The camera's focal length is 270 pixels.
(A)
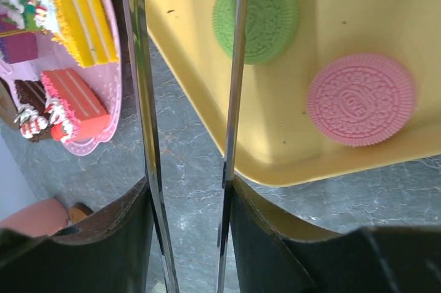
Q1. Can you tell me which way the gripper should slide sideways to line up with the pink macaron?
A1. Right.

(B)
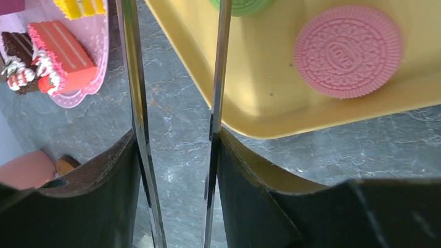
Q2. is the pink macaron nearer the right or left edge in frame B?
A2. Right.

